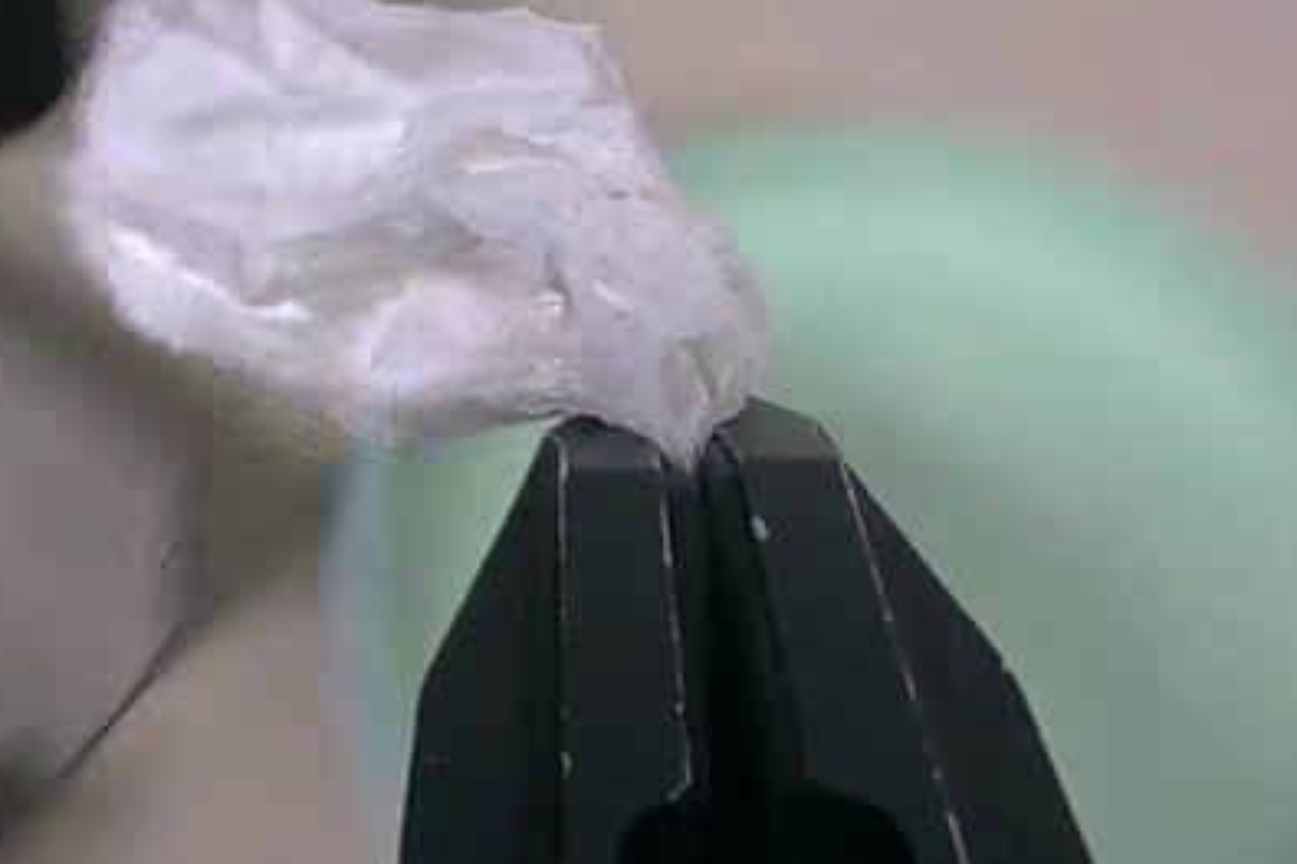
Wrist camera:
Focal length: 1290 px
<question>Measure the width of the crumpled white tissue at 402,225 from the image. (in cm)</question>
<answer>3.8 centimeters.</answer>
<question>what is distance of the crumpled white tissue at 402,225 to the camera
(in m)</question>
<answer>0.104 meters.</answer>
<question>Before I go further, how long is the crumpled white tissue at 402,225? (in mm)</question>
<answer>63 millimeters.</answer>
